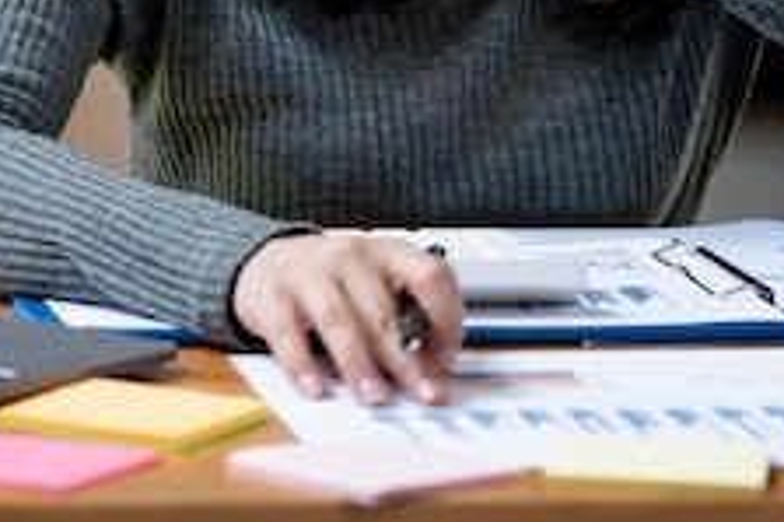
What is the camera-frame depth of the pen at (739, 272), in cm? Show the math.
Edges: (695, 250), (775, 302)
Physical size parallel to the image plane: about 3.9 cm
Apparent size = sqrt((775 - 695)^2 + (302 - 250)^2) = 95 px
Focal length: about 5330 px
Distance from the camera = focal length * physical size / apparent size = 5330 * 3.9 / 95 = 218.8 cm
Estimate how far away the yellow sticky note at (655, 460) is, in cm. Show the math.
Edges: (546, 454), (771, 467)
Physical size parallel to the image plane: about 7.8 cm
Apparent size = sqrt((771 - 546)^2 + (467 - 454)^2) = 225 px
Distance from the camera = focal length * physical size / apparent size = 5330 * 7.8 / 225 = 184.8 cm
